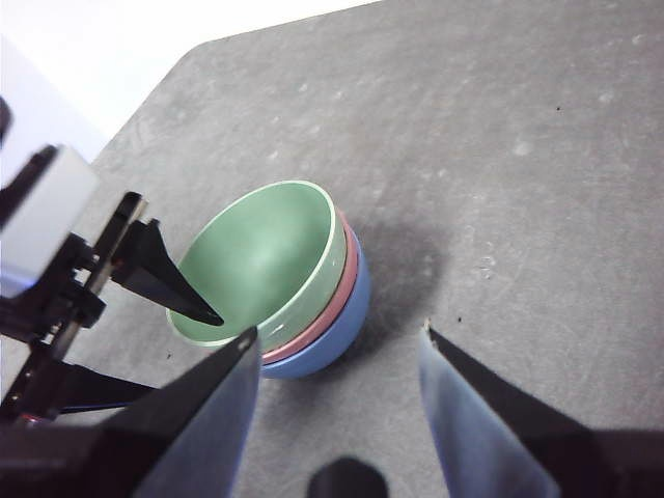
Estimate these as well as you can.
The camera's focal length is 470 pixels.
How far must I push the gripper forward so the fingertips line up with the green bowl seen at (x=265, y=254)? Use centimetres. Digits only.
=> 27.1
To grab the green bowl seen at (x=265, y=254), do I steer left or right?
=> left
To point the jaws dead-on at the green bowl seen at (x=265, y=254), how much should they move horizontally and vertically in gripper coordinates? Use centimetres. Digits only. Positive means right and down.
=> (-6.6, 8.4)
